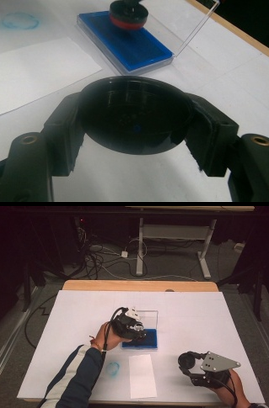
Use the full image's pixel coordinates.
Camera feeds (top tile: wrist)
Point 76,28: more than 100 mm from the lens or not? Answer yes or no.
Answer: Yes.
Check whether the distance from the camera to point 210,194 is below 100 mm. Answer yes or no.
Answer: No.
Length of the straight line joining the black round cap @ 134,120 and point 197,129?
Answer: Roughly 36 mm.
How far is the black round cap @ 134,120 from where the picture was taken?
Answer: Roughly 110 mm.
